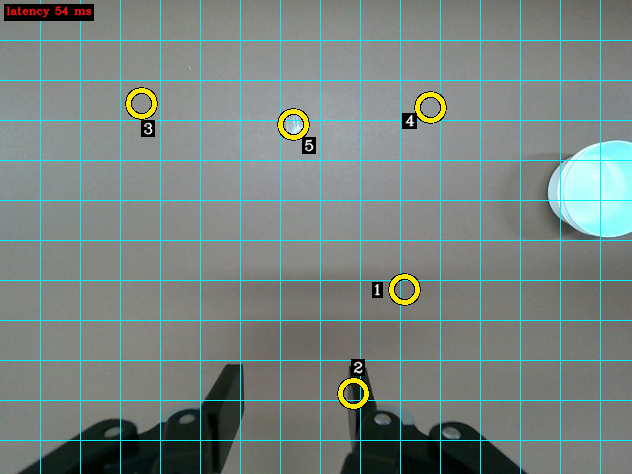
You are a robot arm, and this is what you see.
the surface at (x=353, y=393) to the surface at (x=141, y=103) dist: 52.9 cm
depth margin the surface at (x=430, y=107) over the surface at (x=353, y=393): 38.0 cm
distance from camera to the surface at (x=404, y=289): 55.1 cm
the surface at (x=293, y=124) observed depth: 52.4 cm
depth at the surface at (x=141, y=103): 52.7 cm
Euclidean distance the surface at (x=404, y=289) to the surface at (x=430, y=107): 25.5 cm
